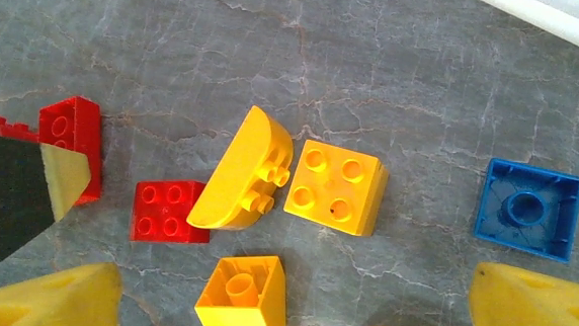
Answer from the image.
To move the small red square brick at column 170, row 211 onto the spot of the yellow square brick at column 336, row 187 by the shortest path, which way does it go in the image, left or right?
=> right
If a divider is placed between the small red square brick at column 170, row 211 and the yellow square brick at column 336, row 187, on which side of it in the image does the yellow square brick at column 336, row 187 end up, left or right?
=> right
Held up as a printed transparency and seen from its reverse side, which side of the yellow curved brick at column 245, row 168 would the blue square brick at column 528, row 209 be on, left or right?
=> left
Nudging the blue square brick at column 528, row 209 sideways with fingers on its right side in the camera's view: toward the gripper or away from the gripper?
=> toward the gripper
